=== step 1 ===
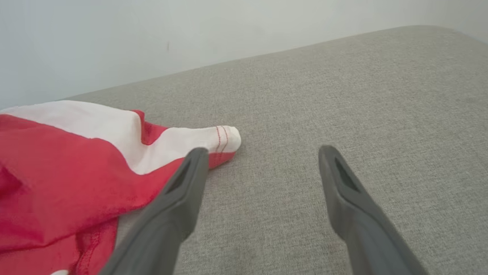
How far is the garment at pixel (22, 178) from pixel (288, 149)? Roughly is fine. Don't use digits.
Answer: seven inches
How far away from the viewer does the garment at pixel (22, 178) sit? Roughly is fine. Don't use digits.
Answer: seven inches
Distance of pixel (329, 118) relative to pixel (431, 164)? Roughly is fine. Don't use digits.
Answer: three inches
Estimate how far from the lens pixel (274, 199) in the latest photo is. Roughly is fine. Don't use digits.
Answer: seven inches
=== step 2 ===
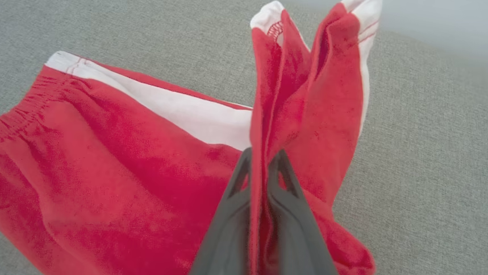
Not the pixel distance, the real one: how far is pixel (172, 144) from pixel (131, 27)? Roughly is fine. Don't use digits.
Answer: five inches
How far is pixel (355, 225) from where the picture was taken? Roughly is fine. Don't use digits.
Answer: seven inches
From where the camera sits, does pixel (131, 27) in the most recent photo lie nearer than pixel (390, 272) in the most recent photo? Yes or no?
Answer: no
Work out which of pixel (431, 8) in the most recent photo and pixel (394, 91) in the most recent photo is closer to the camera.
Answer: pixel (394, 91) in the most recent photo
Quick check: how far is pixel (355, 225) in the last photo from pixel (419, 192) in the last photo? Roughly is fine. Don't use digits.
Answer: two inches
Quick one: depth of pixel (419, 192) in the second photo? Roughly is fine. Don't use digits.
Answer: seven inches
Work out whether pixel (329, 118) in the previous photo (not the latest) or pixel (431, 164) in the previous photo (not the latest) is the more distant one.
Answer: pixel (329, 118) in the previous photo (not the latest)
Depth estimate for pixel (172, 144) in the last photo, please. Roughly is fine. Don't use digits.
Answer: seven inches
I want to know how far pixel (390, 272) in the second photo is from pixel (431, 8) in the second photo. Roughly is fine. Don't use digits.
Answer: fourteen inches
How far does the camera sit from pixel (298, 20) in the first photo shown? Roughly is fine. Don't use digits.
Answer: twenty-one inches
